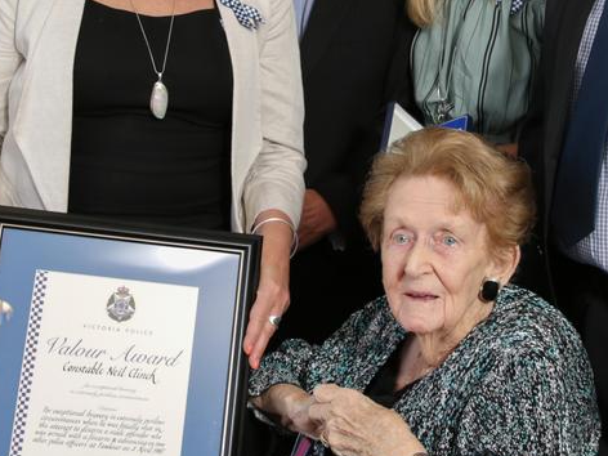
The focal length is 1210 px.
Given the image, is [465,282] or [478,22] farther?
[478,22]

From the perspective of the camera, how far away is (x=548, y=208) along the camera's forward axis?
83.4 inches

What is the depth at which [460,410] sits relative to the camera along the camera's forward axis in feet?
6.02

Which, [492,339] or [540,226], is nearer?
[492,339]

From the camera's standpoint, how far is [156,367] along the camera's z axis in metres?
2.00

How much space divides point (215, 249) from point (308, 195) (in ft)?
2.51

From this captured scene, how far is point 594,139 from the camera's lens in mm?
2006

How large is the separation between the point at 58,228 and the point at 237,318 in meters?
0.33

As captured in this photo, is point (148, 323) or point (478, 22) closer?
point (148, 323)

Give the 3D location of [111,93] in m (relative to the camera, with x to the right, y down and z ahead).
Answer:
(-0.36, -0.25, 2.26)

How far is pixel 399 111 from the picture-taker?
236cm

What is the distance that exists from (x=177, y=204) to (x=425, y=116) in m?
0.67

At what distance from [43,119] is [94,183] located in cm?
16

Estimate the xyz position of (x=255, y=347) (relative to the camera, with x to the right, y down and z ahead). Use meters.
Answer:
(-0.08, 0.20, 2.08)

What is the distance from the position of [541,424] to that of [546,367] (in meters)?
0.09

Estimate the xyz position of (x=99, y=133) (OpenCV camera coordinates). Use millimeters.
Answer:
(-389, -181, 2293)

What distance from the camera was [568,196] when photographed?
2.07m

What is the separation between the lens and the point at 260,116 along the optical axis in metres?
2.42

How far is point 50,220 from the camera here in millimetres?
1984

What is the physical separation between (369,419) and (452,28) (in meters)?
1.08

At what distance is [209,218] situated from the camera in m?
2.39
